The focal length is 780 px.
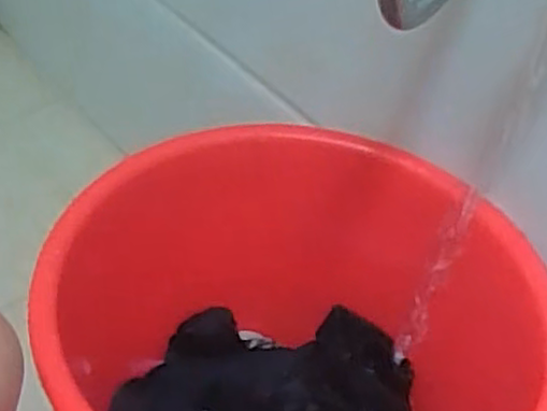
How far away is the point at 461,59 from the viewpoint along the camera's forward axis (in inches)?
27.02

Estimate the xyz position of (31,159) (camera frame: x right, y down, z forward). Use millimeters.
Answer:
(-349, -67, 1086)

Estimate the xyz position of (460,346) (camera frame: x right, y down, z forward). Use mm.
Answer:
(155, 121, 692)

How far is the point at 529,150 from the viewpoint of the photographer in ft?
1.934

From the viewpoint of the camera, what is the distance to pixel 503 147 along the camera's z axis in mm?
607

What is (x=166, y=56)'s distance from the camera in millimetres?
1199

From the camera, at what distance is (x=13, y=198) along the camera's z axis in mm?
1063

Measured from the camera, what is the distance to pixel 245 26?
3.684 feet

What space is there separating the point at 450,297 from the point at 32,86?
2.484ft

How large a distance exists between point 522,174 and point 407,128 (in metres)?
0.161

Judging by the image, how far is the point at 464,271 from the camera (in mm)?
660

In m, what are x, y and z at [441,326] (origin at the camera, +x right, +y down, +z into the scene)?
(0.141, 0.105, 0.698)

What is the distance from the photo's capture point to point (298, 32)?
1147 mm

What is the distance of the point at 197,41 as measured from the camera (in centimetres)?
116.0
